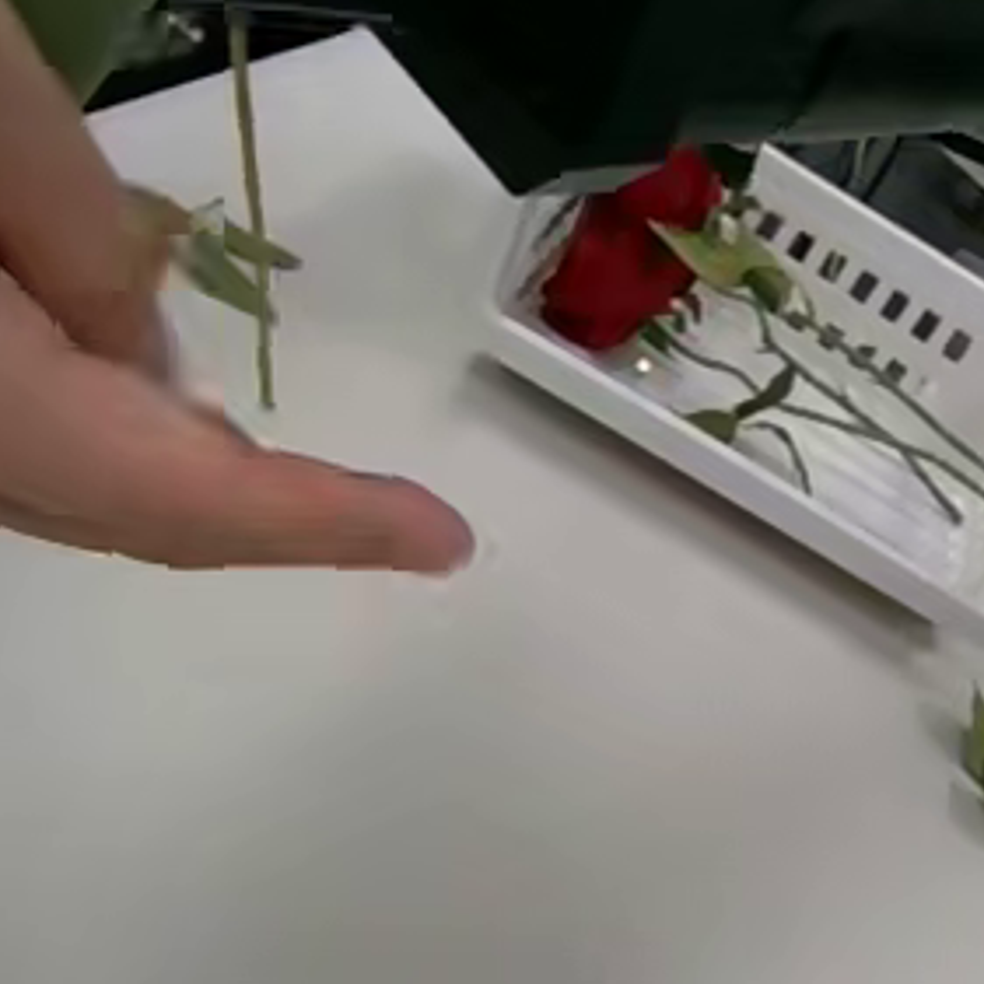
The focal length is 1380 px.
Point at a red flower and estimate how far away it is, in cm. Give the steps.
Position in the image: (614, 267)
Opposite edges: (577, 218), (690, 275)
Size in the image = sqrt((690 - 577)^2 + (275 - 218)^2) = 127 px
Physical size: about 7.2 cm
Distance from the camera = focal length * physical size / size in the image = 1380 * 7.2 / 127 = 78.2 cm
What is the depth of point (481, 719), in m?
0.565
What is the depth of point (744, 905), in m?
0.562
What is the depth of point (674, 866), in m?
0.556
